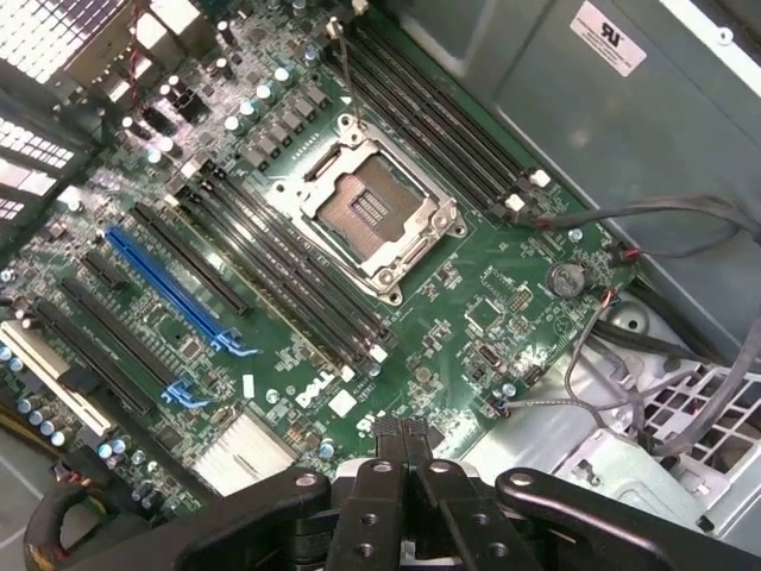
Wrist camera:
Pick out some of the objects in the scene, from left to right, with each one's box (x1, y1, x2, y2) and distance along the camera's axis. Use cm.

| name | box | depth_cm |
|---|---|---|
| green computer motherboard | [5, 10, 633, 494] | 27.9 |
| gray metal computer case | [390, 0, 761, 358] | 17.8 |
| black cable bundle | [528, 195, 761, 258] | 18.8 |

